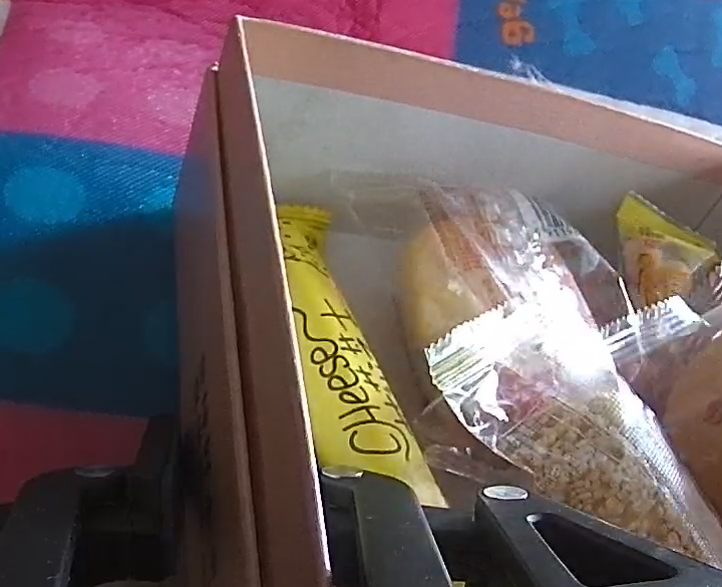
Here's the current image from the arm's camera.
more remote of pixel column 549, row 221 and pixel column 118, row 517 = pixel column 549, row 221
pixel column 159, row 241 depth (from camera) = 20 centimeters
measured depth of pixel column 588, row 464 = 14 centimeters
pixel column 547, row 398 observed depth = 15 centimeters
pixel column 608, row 20 depth from viewpoint = 36 centimeters
spatial distance pixel column 118, row 517 to pixel column 570, row 67 = 33 centimeters
range to pixel column 570, row 67 = 36 centimeters
